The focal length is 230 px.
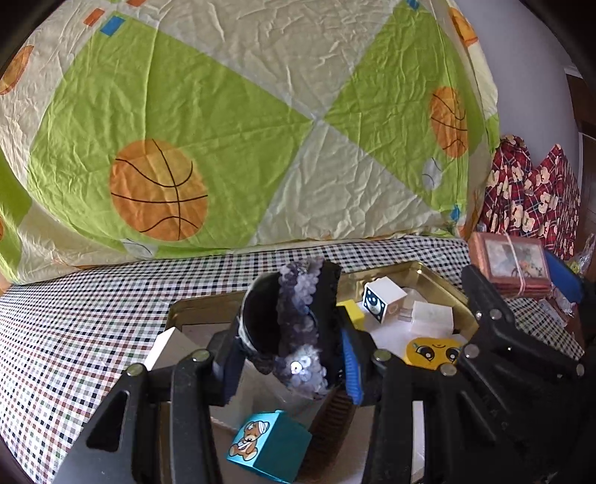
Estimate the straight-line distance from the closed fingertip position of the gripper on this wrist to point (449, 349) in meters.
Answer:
0.141

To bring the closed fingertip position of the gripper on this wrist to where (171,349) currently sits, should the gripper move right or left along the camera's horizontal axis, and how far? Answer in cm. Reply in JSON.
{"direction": "left", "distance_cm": 7.0}

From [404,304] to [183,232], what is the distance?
1.050 ft

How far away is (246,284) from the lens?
301 mm

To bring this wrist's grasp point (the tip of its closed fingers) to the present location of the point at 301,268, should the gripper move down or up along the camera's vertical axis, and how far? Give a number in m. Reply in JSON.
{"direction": "up", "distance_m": 0.028}

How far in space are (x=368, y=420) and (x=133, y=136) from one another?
41.1 centimetres

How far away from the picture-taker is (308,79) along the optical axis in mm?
257

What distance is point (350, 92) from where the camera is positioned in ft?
0.910

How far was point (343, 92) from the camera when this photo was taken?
0.276 meters

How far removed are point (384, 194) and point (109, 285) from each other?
0.498 metres

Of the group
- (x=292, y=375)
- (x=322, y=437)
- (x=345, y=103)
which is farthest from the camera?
(x=345, y=103)

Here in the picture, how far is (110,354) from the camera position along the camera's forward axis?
6.94 inches

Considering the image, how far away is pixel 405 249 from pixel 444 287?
0.170 metres

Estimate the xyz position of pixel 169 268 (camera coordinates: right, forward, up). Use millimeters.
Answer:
(-200, 338, -24)

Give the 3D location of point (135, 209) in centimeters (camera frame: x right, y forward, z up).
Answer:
(-22.9, 27.5, 6.7)

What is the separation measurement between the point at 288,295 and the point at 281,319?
0.013 metres

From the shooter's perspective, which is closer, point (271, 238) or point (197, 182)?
point (197, 182)

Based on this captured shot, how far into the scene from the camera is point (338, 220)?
1.225ft

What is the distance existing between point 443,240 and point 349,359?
43.2cm

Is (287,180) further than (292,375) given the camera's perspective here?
Yes

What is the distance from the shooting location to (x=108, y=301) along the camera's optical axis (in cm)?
25.5

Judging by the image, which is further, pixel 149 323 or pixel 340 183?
pixel 340 183

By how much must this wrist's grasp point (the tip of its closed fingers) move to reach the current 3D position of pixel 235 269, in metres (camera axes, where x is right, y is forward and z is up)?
(-0.084, 0.210, 0.012)

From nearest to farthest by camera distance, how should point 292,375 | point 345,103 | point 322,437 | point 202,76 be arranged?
point 292,375, point 322,437, point 202,76, point 345,103

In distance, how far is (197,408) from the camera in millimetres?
49

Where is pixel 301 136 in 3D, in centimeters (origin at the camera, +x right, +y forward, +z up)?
(1.4, 29.5, 16.9)

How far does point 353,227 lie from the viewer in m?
0.383
